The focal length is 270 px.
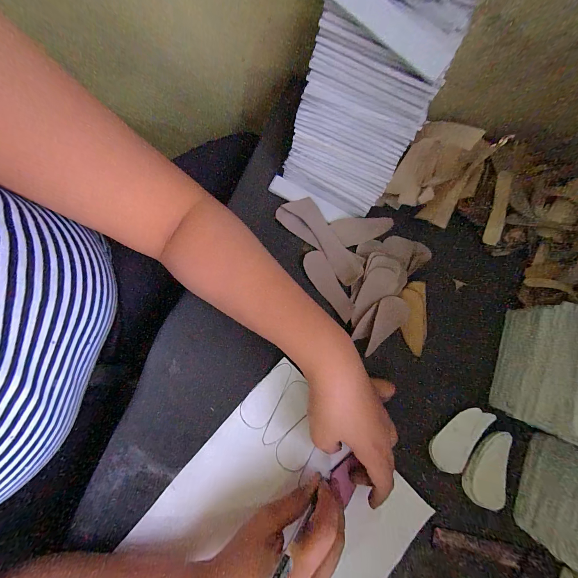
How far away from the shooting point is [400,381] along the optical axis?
29.0 centimetres

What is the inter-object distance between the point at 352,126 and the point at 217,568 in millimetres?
395

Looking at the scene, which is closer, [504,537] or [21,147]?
[21,147]

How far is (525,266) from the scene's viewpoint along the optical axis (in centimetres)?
30.3

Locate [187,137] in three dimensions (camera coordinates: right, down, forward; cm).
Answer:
(-12.2, -18.2, 32.4)

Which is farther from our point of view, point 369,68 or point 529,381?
point 529,381

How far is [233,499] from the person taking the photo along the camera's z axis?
0.841 feet

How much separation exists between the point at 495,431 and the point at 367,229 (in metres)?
0.242

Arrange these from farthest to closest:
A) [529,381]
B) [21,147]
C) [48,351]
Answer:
[529,381] > [48,351] > [21,147]

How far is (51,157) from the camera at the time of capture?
0.556 ft

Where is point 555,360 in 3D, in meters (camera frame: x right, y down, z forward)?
(0.239, 0.064, 0.242)

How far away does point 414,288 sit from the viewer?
0.294 m

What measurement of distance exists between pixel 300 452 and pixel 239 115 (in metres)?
0.365

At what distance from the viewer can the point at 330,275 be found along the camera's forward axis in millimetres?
300

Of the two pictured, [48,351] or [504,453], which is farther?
[504,453]

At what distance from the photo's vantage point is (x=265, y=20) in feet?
0.754

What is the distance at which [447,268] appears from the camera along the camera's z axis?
305 mm

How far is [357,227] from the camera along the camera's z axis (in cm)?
30.7

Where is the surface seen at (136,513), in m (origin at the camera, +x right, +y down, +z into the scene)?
(-0.143, 0.211, 0.252)

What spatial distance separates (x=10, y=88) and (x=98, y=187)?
0.061 m

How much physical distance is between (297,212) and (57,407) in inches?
11.24

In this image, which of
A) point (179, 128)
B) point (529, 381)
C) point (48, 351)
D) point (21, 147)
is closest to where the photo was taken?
point (21, 147)

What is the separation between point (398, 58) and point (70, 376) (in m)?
0.365
